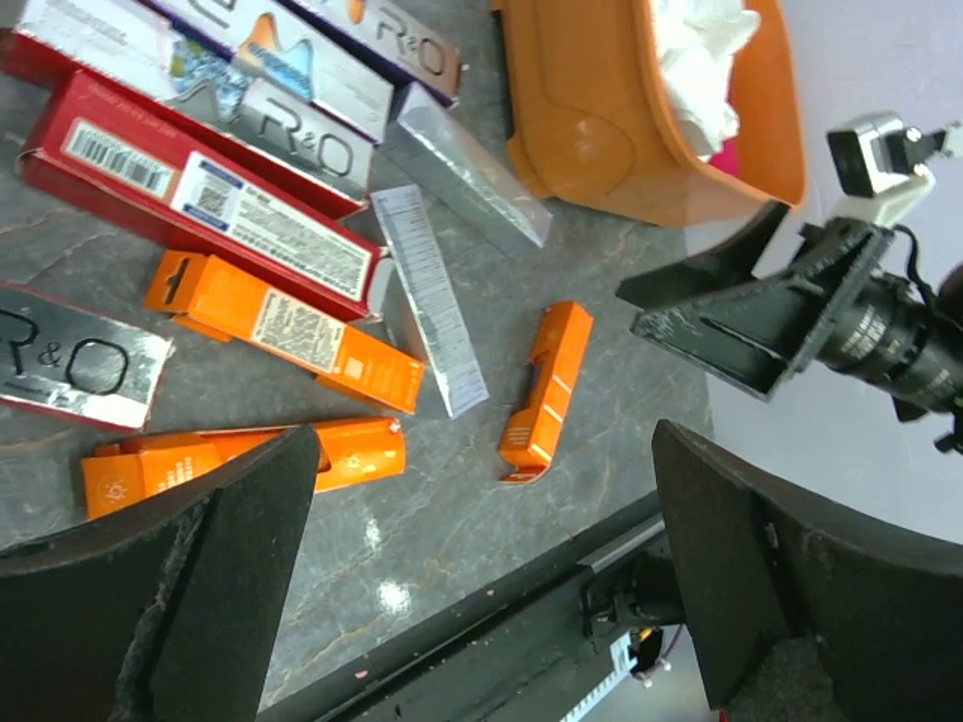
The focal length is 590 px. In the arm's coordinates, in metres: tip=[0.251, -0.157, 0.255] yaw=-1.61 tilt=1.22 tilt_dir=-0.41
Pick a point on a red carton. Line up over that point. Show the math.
Red carton: pixel (98, 151)
Where the gripper would land: (188, 456)
Error right in the image ≈ -0.058 m
Error up in the image ≈ 0.142 m
Image right, in the arm's axes = (cos(yaw), sin(yaw)) = (cos(-1.61), sin(-1.61)) = (-0.039, -0.999)
Image up, in the arm's axes = (-sin(yaw), cos(yaw)) = (0.999, -0.039)
Move = error right × image right + error up × image up = -0.058 × (-0.039, -0.999) + 0.142 × (0.999, -0.039) = (0.144, 0.052) m
New position = tip + move = (0.251, -0.157) + (0.144, 0.052) = (0.395, -0.105) m
Length of the move = √(0.144² + 0.052²) = 0.153 m
Already lined up (within 0.02 m)? 0.153 ≥ 0.02, so no
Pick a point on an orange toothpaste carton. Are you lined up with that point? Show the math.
Orange toothpaste carton: pixel (215, 300)
Where the gripper would land: (188, 456)
Error right in the image ≈ 0.006 m
Error up in the image ≈ 0.083 m
Image right, in the arm's axes = (cos(yaw), sin(yaw)) = (cos(-1.61), sin(-1.61)) = (-0.039, -0.999)
Image up, in the arm's axes = (-sin(yaw), cos(yaw)) = (0.999, -0.039)
Move = error right × image right + error up × image up = 0.006 × (-0.039, -0.999) + 0.083 × (0.999, -0.039) = (0.083, -0.009) m
New position = tip + move = (0.251, -0.157) + (0.083, -0.009) = (0.334, -0.166) m
Length of the move = √(0.083² + (-0.009)²) = 0.083 m
Lined up (within 0.02 m)? 0.083 ≥ 0.02, so no
